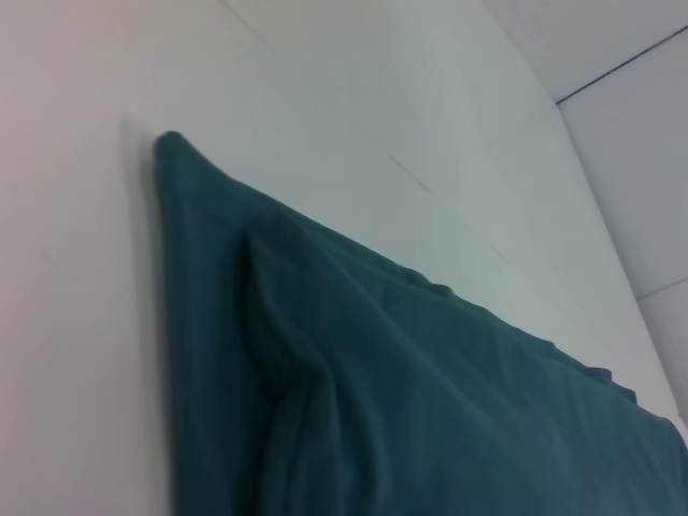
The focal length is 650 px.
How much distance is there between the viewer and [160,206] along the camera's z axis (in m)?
0.210

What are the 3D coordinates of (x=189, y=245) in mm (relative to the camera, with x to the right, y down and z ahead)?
(-47, -5, 207)

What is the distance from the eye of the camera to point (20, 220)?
16.8cm

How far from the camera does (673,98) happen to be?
0.979 m

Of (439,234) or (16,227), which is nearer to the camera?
(16,227)

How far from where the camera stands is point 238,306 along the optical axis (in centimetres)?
21.4

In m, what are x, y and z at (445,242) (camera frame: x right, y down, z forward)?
(0.068, -0.013, 0.413)

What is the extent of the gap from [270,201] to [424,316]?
96mm

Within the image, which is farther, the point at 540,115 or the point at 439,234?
the point at 540,115

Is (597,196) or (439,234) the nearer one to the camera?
(439,234)

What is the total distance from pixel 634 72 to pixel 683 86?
83mm

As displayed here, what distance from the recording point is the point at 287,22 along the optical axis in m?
0.364

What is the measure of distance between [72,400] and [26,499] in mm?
25

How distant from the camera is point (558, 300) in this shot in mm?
574

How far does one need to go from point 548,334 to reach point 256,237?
1.113 ft

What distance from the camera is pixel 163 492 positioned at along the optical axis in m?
0.166

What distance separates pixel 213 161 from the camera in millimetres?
248

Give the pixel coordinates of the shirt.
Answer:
(409, 399)
